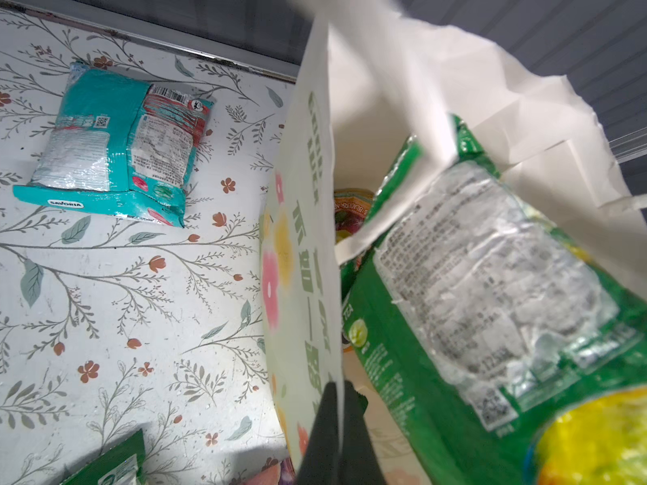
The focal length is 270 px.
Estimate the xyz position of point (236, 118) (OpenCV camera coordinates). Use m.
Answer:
(-0.106, -0.143, 0.341)

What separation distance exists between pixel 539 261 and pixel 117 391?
0.343 metres

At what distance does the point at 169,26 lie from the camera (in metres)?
0.355

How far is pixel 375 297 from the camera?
107mm

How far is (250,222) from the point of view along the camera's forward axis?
32.7 cm

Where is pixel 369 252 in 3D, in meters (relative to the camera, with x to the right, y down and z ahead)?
(0.019, 0.004, 0.109)

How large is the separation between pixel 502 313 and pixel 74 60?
17.08 inches

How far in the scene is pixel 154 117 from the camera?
0.911ft

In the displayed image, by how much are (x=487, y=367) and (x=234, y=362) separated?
27.7 cm

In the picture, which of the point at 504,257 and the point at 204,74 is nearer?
the point at 504,257

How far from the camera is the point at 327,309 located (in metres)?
0.083

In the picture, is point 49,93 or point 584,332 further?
point 49,93

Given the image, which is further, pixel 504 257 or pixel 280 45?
pixel 280 45

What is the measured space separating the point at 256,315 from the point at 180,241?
0.110 m

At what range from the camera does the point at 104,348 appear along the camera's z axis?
26.9 centimetres

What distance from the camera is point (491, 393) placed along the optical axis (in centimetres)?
7.8

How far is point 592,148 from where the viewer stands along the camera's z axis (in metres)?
0.116

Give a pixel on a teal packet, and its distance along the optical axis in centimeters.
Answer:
(117, 143), 26.0 centimeters
